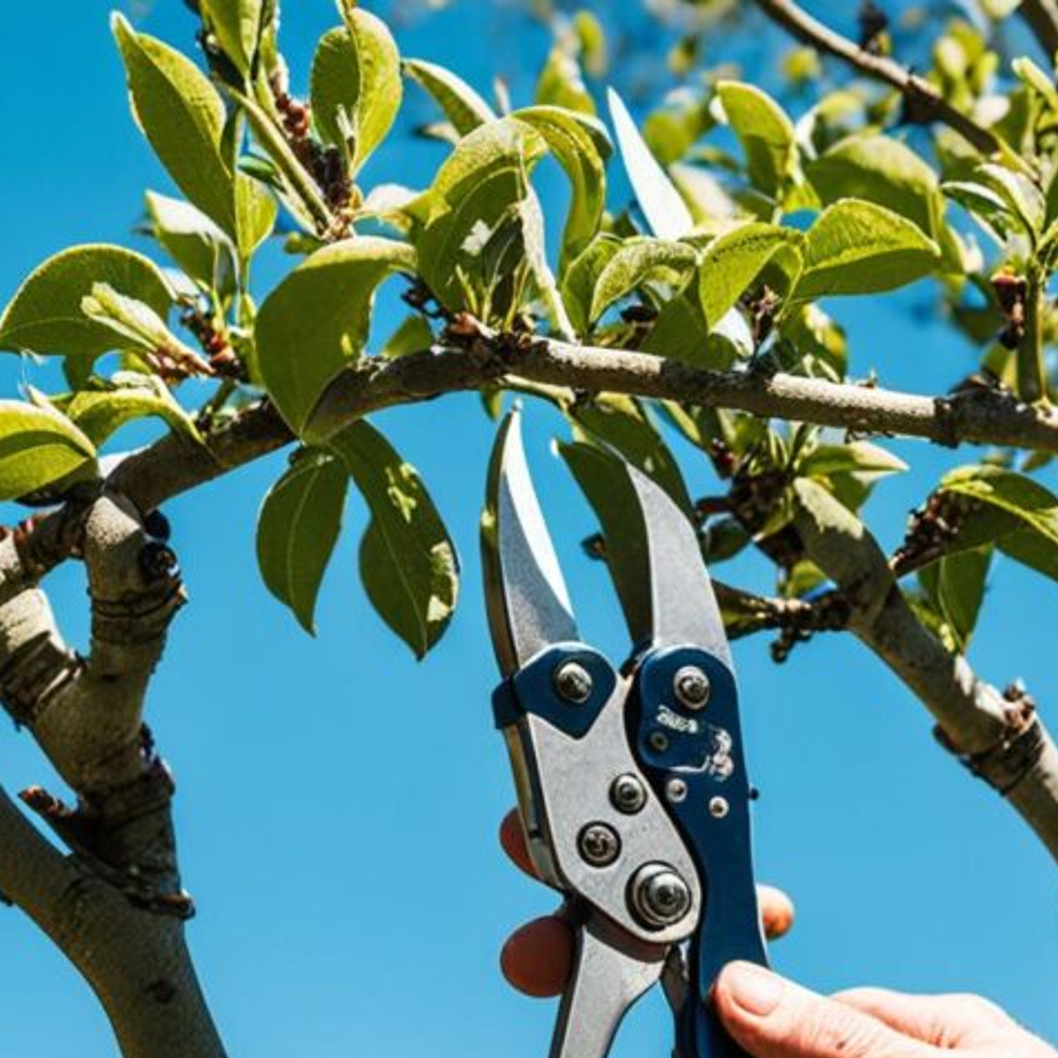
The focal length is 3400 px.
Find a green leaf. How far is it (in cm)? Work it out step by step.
Position in the image: (401, 541)
Edges: (361, 423), (432, 647)
Apparent span = √((432 - 361)² + (647 - 423)²) = 235 px
True span ≈ 5.9 cm
Depth = focal length · true span / apparent span = 3400 · 5.9 / 235 = 85.4 cm
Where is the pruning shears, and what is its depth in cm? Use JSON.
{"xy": [632, 827], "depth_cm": 86.1}
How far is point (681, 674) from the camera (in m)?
0.877
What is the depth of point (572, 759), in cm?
85.1
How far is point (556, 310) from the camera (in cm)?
82.5
